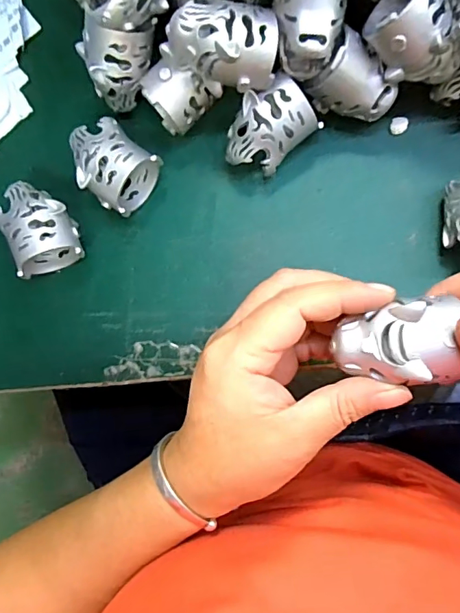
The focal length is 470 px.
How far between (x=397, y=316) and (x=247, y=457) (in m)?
0.086

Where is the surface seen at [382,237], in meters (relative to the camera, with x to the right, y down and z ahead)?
(0.094, -0.042, 0.294)

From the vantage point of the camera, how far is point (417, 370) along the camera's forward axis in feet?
0.616

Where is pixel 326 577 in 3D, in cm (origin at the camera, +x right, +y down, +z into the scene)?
(4.2, 11.8, 19.6)

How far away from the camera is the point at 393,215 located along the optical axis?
29.4cm

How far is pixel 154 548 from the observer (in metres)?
0.220

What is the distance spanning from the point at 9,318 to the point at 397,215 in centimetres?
25.9

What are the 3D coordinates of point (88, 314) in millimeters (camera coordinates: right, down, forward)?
(-92, 5, 305)

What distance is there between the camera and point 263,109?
27.1 cm

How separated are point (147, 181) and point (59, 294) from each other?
0.092 m

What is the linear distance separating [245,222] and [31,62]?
0.607 ft

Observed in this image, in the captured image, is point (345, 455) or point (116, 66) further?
point (345, 455)

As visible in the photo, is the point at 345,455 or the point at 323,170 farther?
the point at 345,455

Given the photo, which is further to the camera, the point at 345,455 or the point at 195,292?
the point at 345,455

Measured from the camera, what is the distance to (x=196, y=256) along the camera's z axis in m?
0.303

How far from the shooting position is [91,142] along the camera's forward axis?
0.281m

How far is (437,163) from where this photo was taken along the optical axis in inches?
11.62

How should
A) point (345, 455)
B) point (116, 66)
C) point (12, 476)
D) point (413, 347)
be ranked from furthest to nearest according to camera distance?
point (12, 476) → point (345, 455) → point (116, 66) → point (413, 347)

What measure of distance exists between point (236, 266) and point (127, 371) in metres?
0.097

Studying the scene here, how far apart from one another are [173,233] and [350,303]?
0.148 m

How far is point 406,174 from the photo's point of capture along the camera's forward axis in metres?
0.295

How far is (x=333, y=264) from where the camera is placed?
0.295 m

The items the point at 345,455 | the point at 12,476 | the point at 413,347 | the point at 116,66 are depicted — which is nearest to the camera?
the point at 413,347
